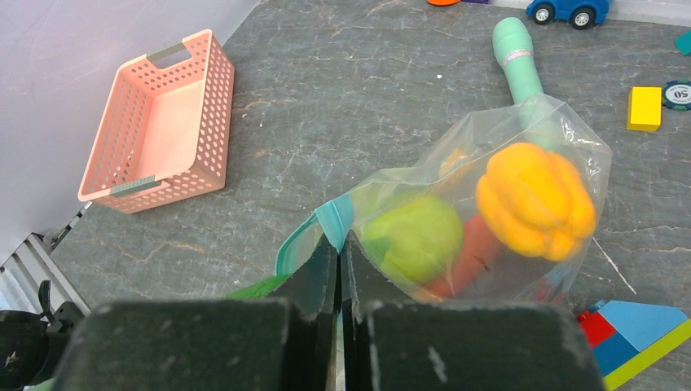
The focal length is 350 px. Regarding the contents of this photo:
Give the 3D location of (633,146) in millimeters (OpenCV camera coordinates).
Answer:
(311, -54, 375)

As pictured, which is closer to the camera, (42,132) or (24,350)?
(24,350)

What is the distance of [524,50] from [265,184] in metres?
0.384

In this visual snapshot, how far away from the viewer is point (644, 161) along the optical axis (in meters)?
0.365

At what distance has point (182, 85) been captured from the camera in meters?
0.688

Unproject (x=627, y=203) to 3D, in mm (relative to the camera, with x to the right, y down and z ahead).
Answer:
(287, 7, 353)

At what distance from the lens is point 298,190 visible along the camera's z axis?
1.626ft

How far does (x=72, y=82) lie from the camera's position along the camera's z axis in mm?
612

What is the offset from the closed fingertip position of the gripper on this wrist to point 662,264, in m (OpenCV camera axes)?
(0.295, 0.046, 0.173)

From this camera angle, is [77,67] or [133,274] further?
[77,67]

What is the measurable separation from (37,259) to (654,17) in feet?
3.273

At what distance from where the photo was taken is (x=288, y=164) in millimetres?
522

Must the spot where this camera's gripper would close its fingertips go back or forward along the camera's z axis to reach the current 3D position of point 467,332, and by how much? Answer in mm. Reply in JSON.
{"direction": "back", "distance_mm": 117}

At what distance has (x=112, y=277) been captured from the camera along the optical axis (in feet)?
1.767

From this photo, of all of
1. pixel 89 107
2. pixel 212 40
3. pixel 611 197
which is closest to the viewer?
pixel 611 197

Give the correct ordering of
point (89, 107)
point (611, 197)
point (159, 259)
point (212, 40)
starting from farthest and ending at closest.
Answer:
point (89, 107) → point (212, 40) → point (159, 259) → point (611, 197)

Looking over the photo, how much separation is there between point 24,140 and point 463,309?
0.793 m

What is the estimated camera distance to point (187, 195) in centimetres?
54.8

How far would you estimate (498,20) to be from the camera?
0.512 m

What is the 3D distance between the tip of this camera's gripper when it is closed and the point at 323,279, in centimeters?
5.8

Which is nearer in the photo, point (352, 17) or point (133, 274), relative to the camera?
point (133, 274)

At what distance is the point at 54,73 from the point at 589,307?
2.700 ft

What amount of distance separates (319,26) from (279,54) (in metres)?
0.088

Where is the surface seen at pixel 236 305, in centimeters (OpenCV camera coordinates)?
(-1.0, 1.0, 3.3)

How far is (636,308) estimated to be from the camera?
29.0 cm

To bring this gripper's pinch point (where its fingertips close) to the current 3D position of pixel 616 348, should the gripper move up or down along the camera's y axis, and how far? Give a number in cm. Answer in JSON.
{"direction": "down", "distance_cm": 10.6}

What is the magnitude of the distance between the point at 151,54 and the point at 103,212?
29.5cm
